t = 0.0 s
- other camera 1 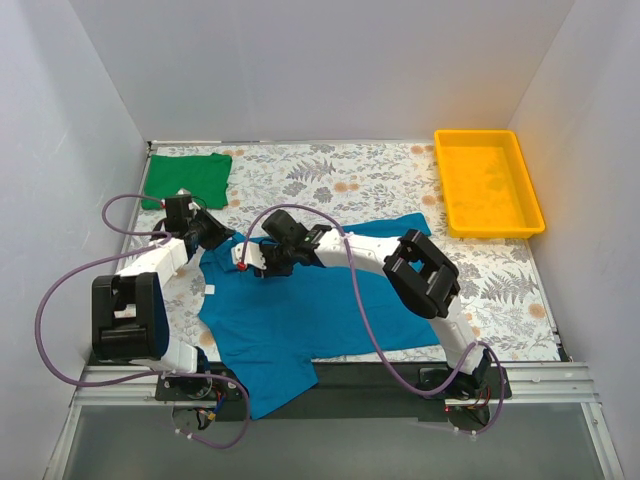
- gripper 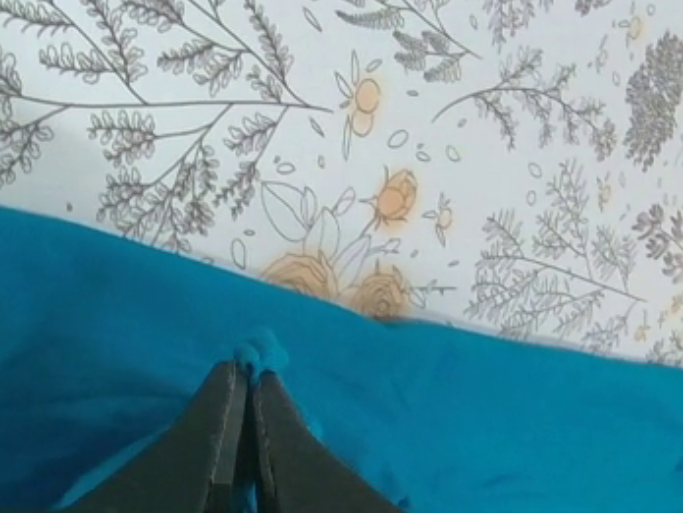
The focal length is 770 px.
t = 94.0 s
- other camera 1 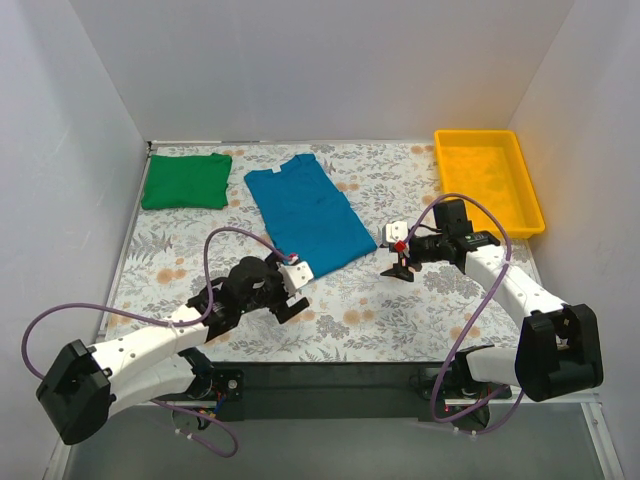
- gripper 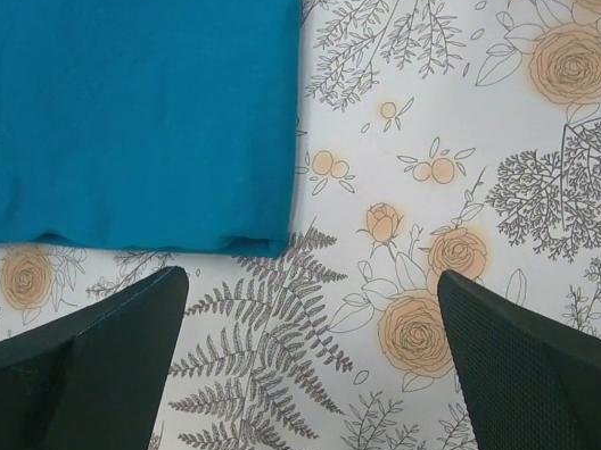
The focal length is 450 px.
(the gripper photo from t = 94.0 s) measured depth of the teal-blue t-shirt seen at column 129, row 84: 10 inches
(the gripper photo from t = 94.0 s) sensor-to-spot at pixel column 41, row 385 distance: 3 inches
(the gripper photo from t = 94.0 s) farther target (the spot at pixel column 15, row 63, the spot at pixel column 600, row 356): The spot at pixel column 15, row 63
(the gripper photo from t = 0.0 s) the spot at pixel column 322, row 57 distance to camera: 9 inches
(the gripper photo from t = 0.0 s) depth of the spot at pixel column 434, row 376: 12 inches
